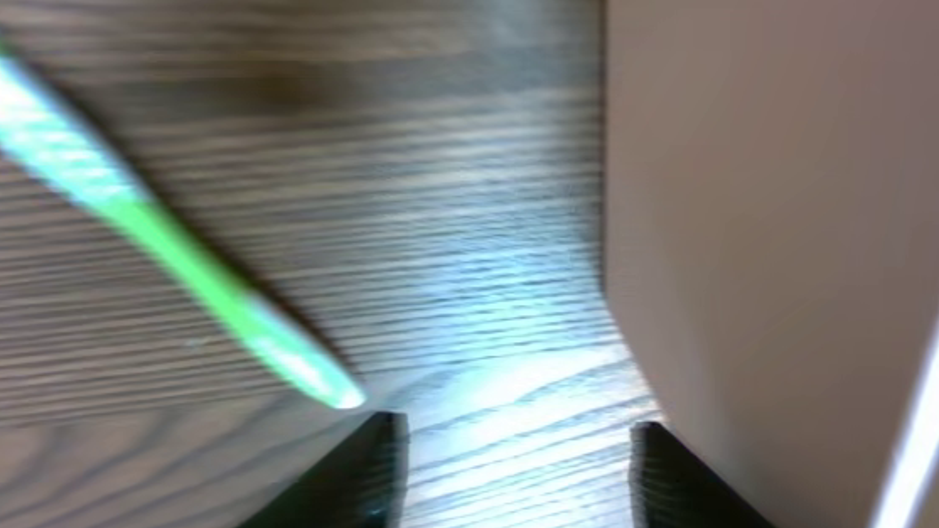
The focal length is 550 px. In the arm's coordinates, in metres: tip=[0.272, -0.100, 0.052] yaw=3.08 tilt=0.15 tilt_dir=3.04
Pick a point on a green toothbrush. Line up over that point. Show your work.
Green toothbrush: pixel (26, 118)
Going straight down, the gripper lands at: (478, 267)
Gap right in the picture ≈ -0.092 m
Gap up in the picture ≈ 0.046 m
Picture right, in the arm's axes = (cos(yaw), sin(yaw)) = (cos(3.08), sin(3.08)) = (-0.998, 0.062)
Picture up, in the arm's axes = (-sin(yaw), cos(yaw)) = (-0.062, -0.998)
Move = gap right × picture right + gap up × picture up = -0.092 × (-0.998, 0.062) + 0.046 × (-0.062, -0.998) = (0.089, -0.052) m
New position = tip + move = (0.272, -0.100) + (0.089, -0.052) = (0.361, -0.152) m
Distance to move = √(0.089² + (-0.052)²) = 0.103 m
Lined up to begin with (within 0.02 m)? 0.103 ≥ 0.02, so no
